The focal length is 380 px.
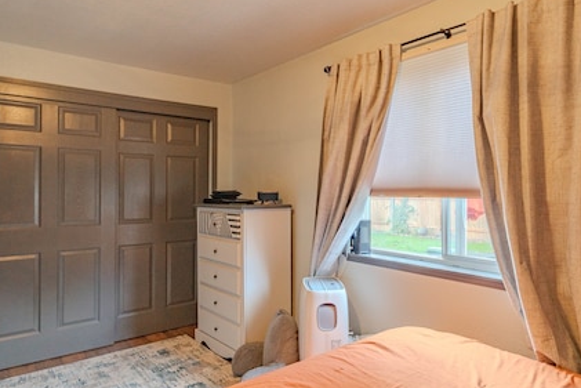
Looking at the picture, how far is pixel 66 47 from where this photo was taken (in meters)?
3.07

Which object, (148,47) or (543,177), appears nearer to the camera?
(543,177)

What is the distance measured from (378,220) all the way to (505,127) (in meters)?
1.20

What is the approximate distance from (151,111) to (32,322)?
1.97 meters

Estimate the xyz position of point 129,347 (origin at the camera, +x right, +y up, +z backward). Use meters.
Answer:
(-1.36, -1.30, -3.35)

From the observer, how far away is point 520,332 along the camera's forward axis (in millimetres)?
1735

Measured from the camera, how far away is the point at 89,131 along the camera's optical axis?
3350mm

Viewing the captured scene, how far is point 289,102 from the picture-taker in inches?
128

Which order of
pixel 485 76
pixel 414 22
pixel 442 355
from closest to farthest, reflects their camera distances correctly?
1. pixel 442 355
2. pixel 485 76
3. pixel 414 22

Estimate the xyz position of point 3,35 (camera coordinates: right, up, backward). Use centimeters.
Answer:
(-203, 113, -286)

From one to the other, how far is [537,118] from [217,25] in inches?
79.7

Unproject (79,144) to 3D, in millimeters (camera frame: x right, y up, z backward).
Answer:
(-1747, 418, -3311)

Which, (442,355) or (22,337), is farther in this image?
(22,337)

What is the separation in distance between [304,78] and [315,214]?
1.12 meters

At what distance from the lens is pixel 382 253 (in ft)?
8.53

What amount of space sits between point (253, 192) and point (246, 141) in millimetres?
526

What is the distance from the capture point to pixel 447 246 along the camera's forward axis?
7.14ft

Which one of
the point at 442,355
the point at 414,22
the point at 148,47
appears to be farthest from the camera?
the point at 148,47

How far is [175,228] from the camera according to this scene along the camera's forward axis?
3.78 meters

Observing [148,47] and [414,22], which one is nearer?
[414,22]

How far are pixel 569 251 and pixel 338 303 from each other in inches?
52.0

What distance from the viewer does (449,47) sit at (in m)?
2.02

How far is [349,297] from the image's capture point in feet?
8.74
